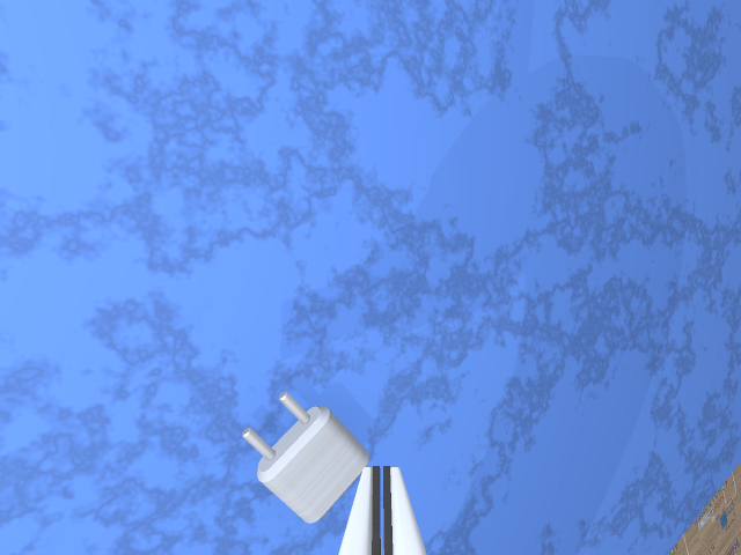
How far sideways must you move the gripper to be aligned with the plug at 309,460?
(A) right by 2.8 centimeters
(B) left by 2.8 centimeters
(B) left by 2.8 centimeters
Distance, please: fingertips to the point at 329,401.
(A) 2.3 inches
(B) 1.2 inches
(A) 2.3 inches
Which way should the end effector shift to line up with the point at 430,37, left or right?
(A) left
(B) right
(B) right
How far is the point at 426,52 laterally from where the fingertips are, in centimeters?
right by 2.0 centimeters
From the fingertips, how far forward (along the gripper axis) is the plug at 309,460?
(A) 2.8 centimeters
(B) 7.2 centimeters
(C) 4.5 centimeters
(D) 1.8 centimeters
(A) 2.8 centimeters
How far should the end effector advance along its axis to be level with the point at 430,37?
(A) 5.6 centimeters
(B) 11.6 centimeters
(B) 11.6 centimeters
